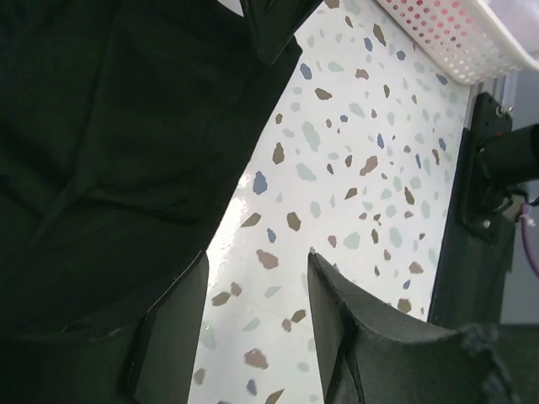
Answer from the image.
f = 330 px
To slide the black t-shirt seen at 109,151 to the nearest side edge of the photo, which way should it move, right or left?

Left

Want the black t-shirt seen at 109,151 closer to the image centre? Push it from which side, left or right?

Left

